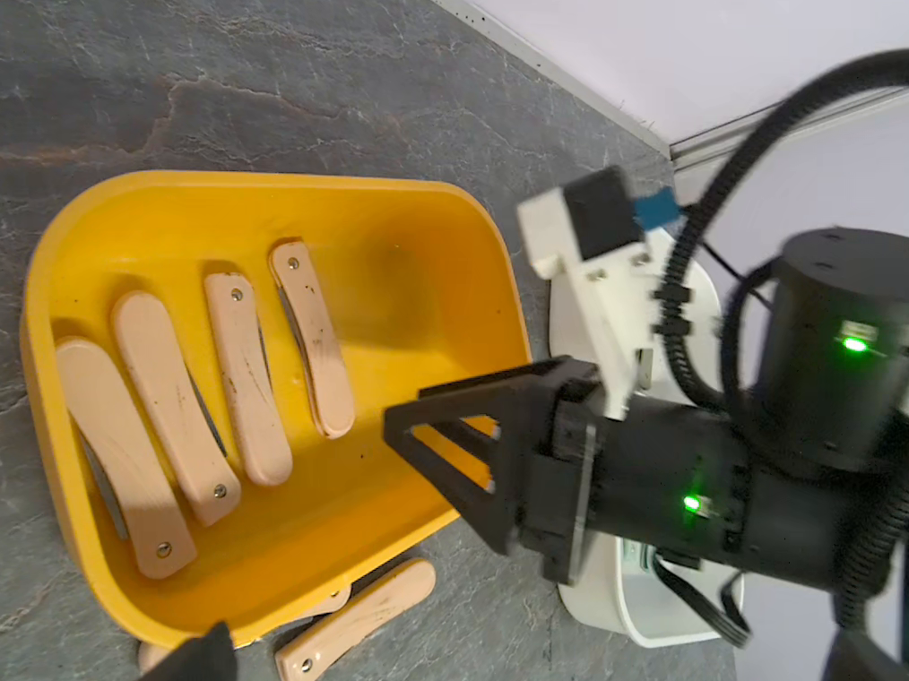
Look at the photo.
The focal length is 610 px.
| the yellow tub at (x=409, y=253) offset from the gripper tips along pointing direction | 12.3 in |
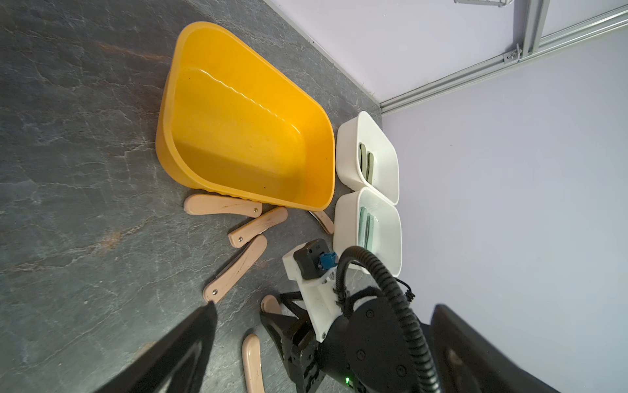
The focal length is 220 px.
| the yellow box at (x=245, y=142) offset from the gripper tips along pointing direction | 9.8 in |
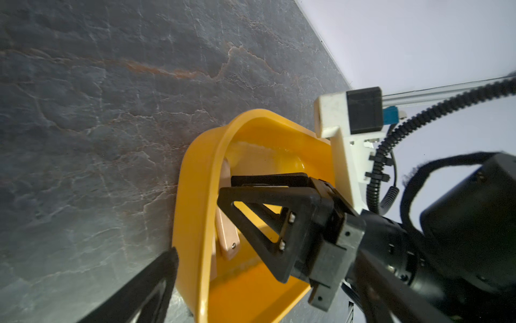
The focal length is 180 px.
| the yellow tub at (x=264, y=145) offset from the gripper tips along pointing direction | 5.8 in |
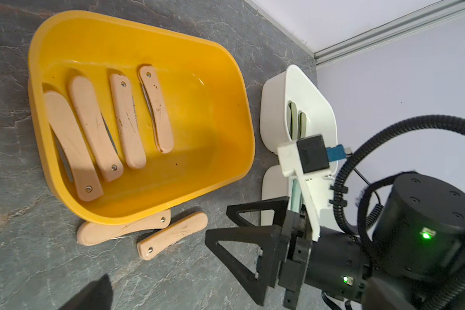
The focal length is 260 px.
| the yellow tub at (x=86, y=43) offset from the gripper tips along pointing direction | 7.6 in |
